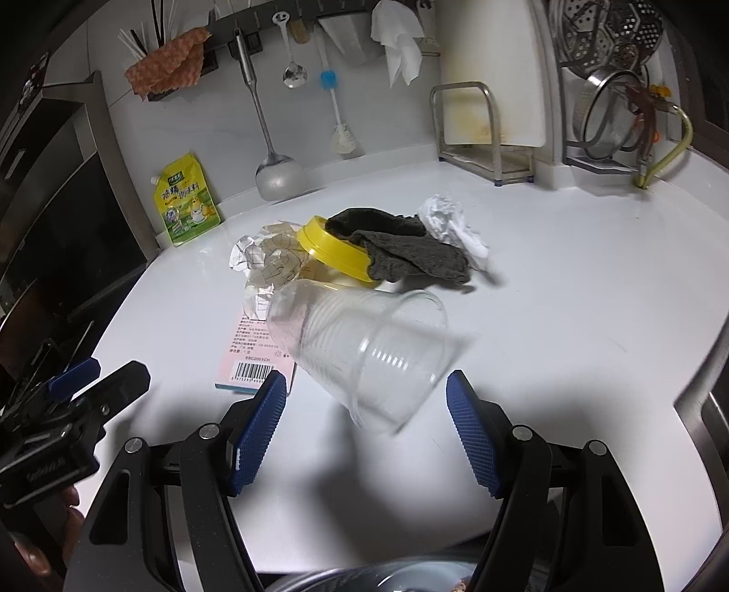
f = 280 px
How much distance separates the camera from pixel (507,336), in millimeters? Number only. 166
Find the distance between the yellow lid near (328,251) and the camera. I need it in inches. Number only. 7.8
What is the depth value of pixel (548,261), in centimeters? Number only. 21.4
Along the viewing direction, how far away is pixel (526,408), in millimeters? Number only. 128
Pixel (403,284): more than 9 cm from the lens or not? Yep
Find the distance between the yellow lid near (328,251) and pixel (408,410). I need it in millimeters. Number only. 122
